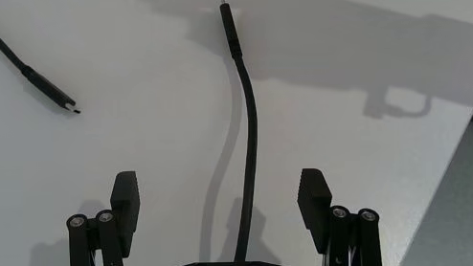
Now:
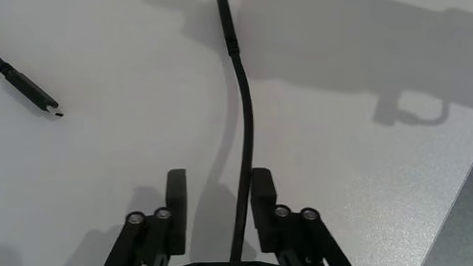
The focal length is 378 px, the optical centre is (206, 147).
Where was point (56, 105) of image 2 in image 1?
[73, 103]
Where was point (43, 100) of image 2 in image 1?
[62, 99]
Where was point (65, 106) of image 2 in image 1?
[82, 104]
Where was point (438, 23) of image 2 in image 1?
[420, 28]
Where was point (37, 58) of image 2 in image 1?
[56, 61]
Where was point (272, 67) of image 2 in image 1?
[270, 68]
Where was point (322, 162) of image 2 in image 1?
[318, 152]
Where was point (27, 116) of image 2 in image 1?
[47, 113]
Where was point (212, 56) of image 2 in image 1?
[215, 59]
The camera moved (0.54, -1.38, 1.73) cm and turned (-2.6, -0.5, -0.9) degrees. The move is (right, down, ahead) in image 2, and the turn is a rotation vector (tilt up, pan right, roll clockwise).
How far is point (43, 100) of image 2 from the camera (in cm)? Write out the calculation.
In image 1: (62, 99)
Lens distortion: small
With the camera's turn undone = (62, 99) rotated by (2.6, 0.5, 0.9) degrees = (66, 79)
Disparity in x = 66 - 43 = 23 px
Pixels from centre = 66 - 206 = -140 px
Depth = (focal length * move right - pixels from centre * move ahead) / disparity = (378 * 0.54 - (-140) * 1.73) / 23 = (204.12 - (-242.2)) / 23 = 446.32 / 23 = 19.4 cm
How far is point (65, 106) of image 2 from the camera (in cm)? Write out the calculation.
In image 1: (82, 104)
Lens distortion: small
With the camera's turn undone = (82, 104) rotated by (2.6, 0.5, 0.9) degrees = (86, 85)
Disparity in x = 86 - 65 = 21 px
Pixels from centre = 86 - 206 = -120 px
Depth = (focal length * move right - pixels from centre * move ahead) / disparity = (378 * 0.54 - (-120) * 1.73) / 21 = (204.12 - (-207.6)) / 21 = 411.72 / 21 = 19.6 cm
